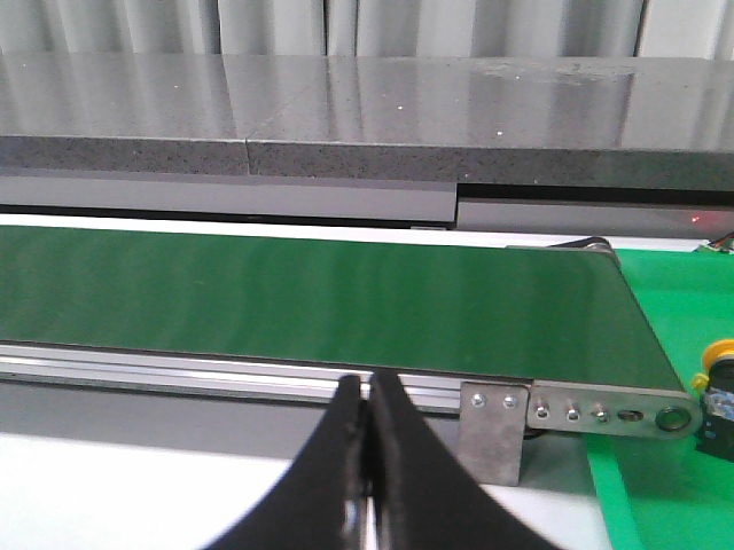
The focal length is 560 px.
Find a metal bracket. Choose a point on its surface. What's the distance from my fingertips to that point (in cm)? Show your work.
Where the fingertips would meet: at (377, 416), depth ≈ 11.7 cm
Metal bracket: at (493, 413), depth ≈ 29.7 cm
Forward = object depth - fingertip depth = 29.7 - 11.7 = 18.0 cm
Right of the fingertips ≈ 6.5 cm
Down from the fingertips ≈ 4.7 cm
Straight-line distance = √(forward² + right² + down²) = √(18.0² + 6.5² + 4.7²) = 19.7 cm
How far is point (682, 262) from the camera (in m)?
0.483
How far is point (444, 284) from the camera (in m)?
0.377
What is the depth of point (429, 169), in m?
0.580
